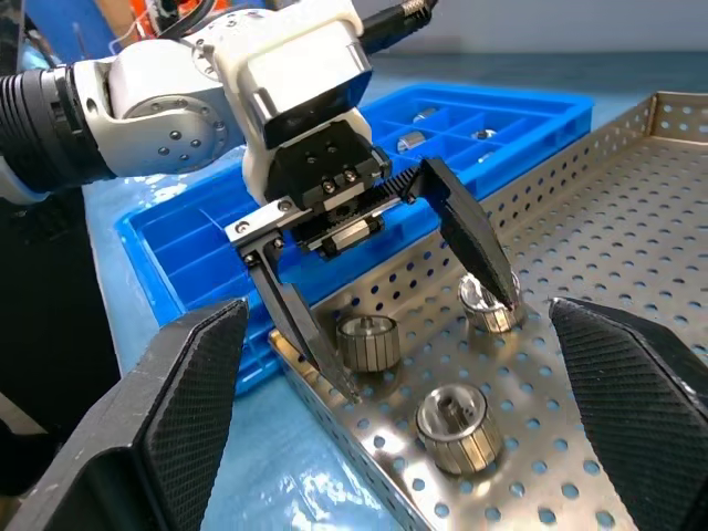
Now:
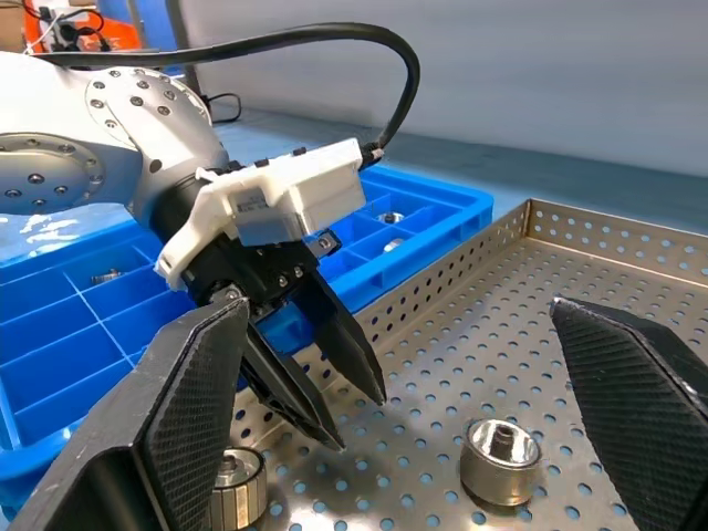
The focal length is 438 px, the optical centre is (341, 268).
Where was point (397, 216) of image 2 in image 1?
[489, 132]
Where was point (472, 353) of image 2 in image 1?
[572, 253]
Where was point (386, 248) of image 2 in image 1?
[479, 161]
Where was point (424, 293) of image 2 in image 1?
[523, 201]
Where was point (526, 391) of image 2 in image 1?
[628, 282]
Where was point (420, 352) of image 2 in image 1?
[519, 255]
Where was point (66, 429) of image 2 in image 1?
hidden
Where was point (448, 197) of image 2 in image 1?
[545, 108]
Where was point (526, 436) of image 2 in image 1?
hidden
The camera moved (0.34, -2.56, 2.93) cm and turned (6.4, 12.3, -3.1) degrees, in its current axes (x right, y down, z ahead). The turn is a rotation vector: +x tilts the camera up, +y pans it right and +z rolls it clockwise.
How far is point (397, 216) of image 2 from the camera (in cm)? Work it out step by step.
In image 1: (489, 132)
Lens distortion: small
Without the rotation = (489, 132) rotated by (-6.4, -12.3, 3.1) degrees = (393, 194)
Parallax in y = 194 - 216 = -22 px
Pixels from centre = 194 - 268 = -74 px
Depth = (focal length · move down - pixels from centre · move ahead) / parallax = (438 · (-2.56) - (-74) · 2.93) / (-22) = (-1121.28 - (-216.82)) / (-22) = -904.46 / (-22) = 41.1 cm
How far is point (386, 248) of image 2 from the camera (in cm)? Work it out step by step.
In image 1: (479, 161)
Lens distortion: small
Without the rotation = (479, 161) rotated by (-6.4, -12.3, 3.1) degrees = (383, 220)
Parallax in y = 220 - 248 = -28 px
Pixels from centre = 220 - 268 = -48 px
Depth = (focal length · move down - pixels from centre · move ahead) / parallax = (438 · (-2.56) - (-48) · 2.93) / (-28) = (-1121.28 - (-140.64)) / (-28) = -980.64 / (-28) = 35.0 cm
